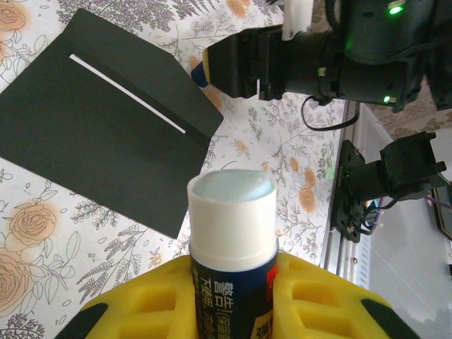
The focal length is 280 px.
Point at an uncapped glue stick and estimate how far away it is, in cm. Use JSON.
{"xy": [232, 236], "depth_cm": 6.6}
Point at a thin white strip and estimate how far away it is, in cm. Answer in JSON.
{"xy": [128, 94], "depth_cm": 27.0}
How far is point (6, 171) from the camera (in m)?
0.19
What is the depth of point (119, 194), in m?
0.24
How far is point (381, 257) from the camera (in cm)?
49.8
